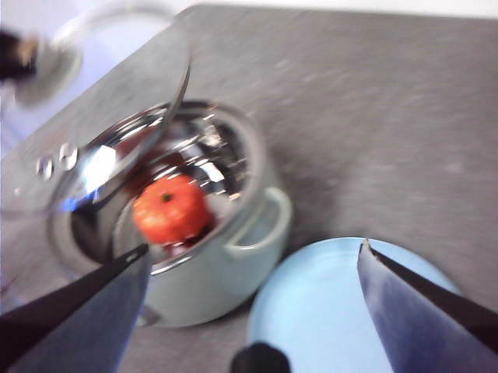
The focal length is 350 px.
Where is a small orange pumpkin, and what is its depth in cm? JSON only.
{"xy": [172, 208], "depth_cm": 36.3}
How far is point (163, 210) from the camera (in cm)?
36.1
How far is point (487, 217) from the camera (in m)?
0.374
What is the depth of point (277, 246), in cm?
35.5
